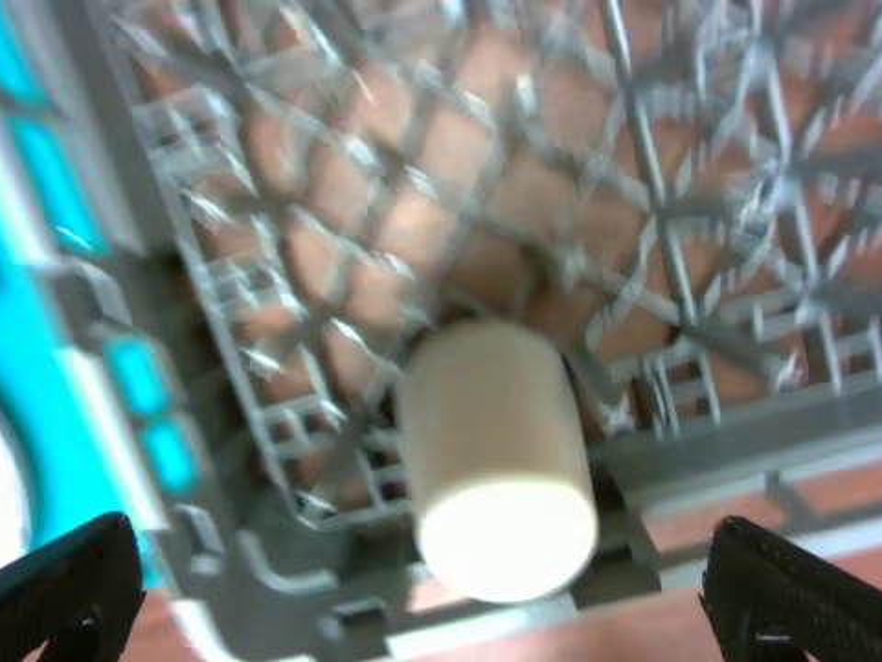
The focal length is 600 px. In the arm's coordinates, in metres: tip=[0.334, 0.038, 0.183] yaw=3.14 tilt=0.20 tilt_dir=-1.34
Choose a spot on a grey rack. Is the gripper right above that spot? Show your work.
Grey rack: at (289, 567)
Spot straight below the gripper: (442, 310)
Error right in the image ≈ -0.064 m
Error up in the image ≈ -0.105 m
Image right, in the arm's axes = (cos(yaw), sin(yaw)) = (cos(3.14), sin(3.14)) = (-1.000, 0.002)
Image up, in the arm's axes = (-sin(yaw), cos(yaw)) = (-0.002, -1.000)
Move = error right * image right + error up * image up = -0.064 * (-1.000, 0.002) + (-0.105) * (-0.002, -1.000) = (0.064, 0.105) m
New position = tip + move = (0.334, 0.038) + (0.064, 0.105) = (0.398, 0.143) m
Length of the move = sqrt(0.064^2 + 0.105^2) = 0.123 m
Lined up (within 0.02 m)? 0.123 >= 0.02, so no
